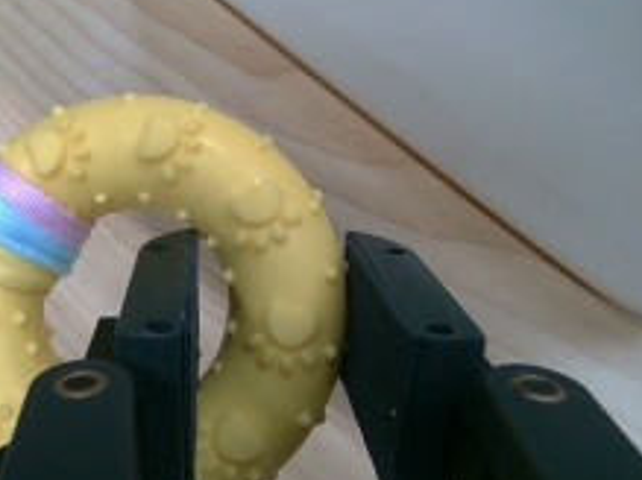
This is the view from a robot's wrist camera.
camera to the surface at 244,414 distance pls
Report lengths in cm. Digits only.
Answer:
9.1
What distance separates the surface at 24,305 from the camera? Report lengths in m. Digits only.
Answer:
0.092
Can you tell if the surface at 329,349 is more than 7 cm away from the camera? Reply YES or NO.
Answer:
YES
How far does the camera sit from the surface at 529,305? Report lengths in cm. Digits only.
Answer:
20.2
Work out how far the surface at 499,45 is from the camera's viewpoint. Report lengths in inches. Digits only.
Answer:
5.8
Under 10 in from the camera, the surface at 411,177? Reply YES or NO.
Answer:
YES
